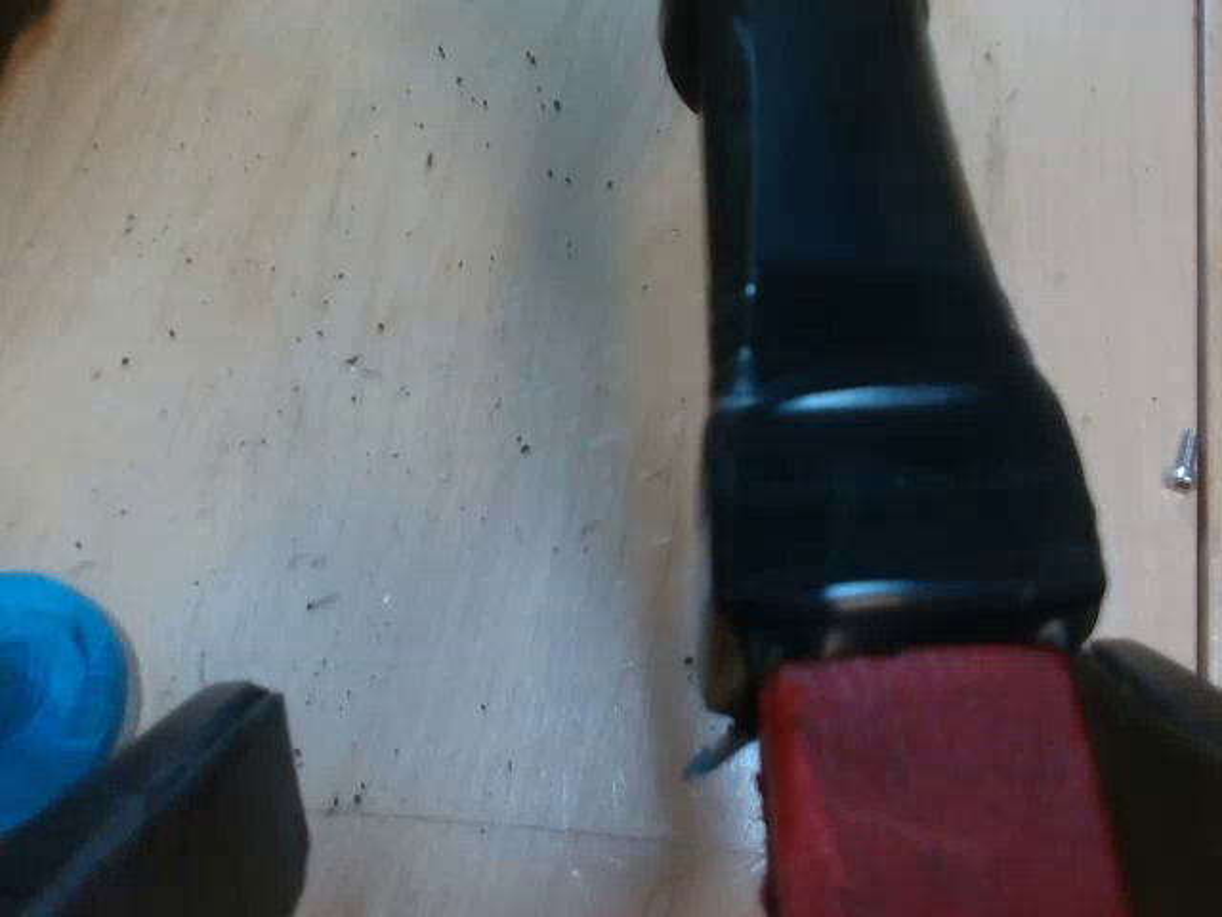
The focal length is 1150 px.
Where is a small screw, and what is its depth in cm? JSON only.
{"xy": [1180, 476], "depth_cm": 24.2}
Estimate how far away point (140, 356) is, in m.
0.26
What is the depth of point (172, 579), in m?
0.24
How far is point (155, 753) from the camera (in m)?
0.10
